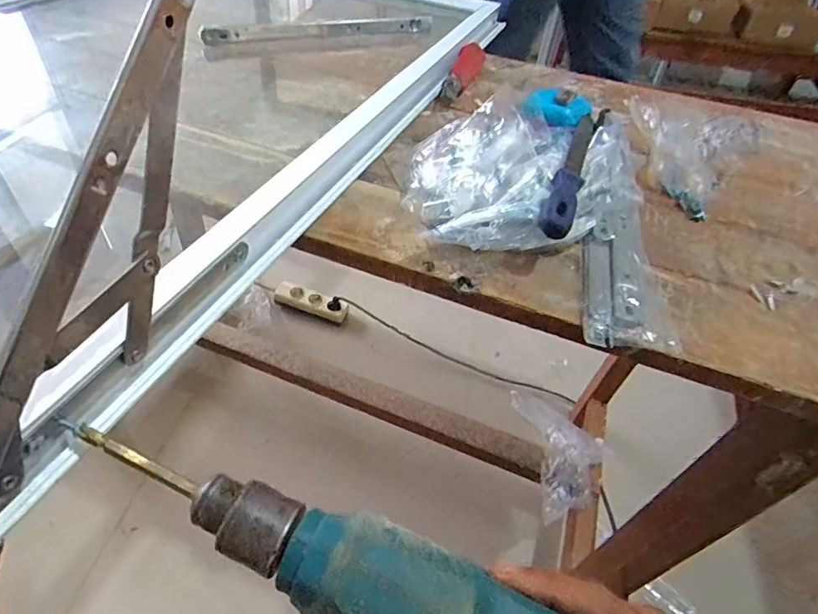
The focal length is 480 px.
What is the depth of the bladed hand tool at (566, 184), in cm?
42.5
